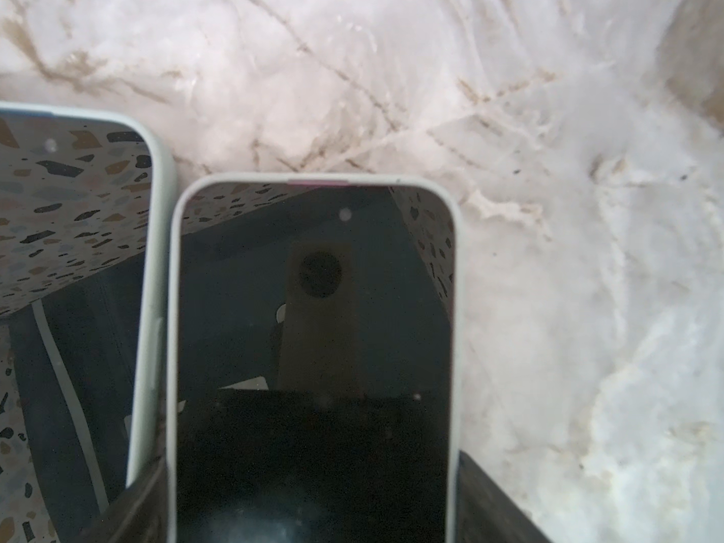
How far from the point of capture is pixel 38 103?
86 mm

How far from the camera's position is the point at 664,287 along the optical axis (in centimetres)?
11.1

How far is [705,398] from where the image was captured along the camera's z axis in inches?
4.43

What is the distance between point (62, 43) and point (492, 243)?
0.13 meters

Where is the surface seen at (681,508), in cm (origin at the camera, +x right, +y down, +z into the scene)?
(8.9, 6.3, 11.1)

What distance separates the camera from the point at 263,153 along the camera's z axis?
9.5 centimetres

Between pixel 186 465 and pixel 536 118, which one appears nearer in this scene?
pixel 186 465

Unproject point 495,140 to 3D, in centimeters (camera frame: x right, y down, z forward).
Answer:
(3.7, -3.5, 10.5)

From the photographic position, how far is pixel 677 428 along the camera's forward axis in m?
0.11

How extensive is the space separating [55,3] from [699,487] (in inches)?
8.86

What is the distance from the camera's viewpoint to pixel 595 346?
10.8 cm

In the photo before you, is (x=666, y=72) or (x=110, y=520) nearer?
(x=110, y=520)

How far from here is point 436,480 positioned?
0.09m

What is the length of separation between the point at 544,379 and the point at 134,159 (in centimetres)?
12.5

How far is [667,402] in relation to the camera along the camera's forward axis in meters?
0.11

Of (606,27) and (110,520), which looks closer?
(110,520)

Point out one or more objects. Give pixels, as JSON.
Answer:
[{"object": "cased phone", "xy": [312, 291]}]
